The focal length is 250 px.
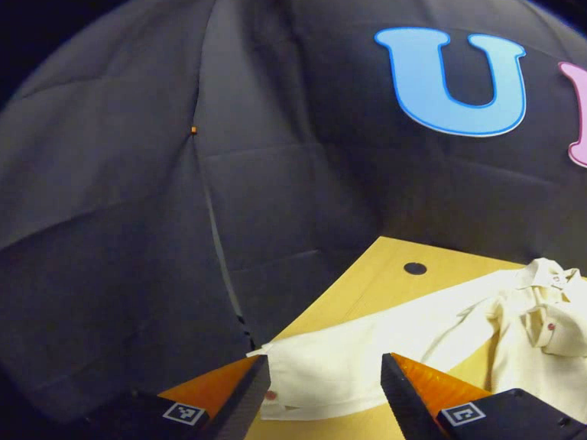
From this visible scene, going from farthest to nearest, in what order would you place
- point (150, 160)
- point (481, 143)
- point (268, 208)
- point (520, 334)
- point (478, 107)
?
point (268, 208) > point (150, 160) > point (481, 143) > point (478, 107) > point (520, 334)

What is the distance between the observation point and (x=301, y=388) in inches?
9.87

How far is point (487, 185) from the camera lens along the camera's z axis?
0.419 metres

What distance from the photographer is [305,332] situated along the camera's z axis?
1.204 feet

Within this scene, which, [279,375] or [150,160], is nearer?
[279,375]

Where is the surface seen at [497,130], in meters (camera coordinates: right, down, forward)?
(0.404, -0.232, 0.338)

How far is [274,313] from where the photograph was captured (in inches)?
30.13

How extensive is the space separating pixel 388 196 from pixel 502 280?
14.88 inches

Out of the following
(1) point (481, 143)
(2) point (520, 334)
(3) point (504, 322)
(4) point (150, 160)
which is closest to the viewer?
(2) point (520, 334)

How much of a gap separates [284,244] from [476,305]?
1.808ft

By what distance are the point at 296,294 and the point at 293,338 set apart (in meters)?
0.456

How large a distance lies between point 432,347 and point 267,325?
0.602m

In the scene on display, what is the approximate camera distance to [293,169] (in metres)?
0.683

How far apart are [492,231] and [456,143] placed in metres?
0.266

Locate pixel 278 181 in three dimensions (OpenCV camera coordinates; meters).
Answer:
(-0.043, -0.123, 0.679)

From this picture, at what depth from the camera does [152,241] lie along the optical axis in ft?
1.714

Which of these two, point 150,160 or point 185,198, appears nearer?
point 150,160

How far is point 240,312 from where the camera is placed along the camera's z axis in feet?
2.338

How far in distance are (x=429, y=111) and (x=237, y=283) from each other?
0.724 meters

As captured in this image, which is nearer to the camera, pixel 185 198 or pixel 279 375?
pixel 279 375

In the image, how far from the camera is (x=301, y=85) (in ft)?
1.855

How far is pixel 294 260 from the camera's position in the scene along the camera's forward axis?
29.95 inches

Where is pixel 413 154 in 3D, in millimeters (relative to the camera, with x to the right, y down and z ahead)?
(272, -181, 501)
